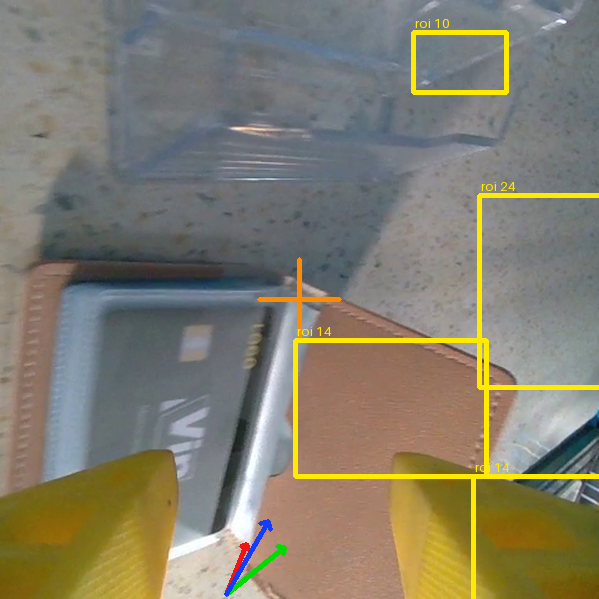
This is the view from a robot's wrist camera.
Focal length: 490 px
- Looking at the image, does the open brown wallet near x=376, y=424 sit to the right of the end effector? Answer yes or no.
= yes
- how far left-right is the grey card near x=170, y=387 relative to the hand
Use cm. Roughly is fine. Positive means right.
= -4
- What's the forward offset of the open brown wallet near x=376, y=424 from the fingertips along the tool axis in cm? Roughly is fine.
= 5
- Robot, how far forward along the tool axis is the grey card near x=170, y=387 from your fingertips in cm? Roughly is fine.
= 6
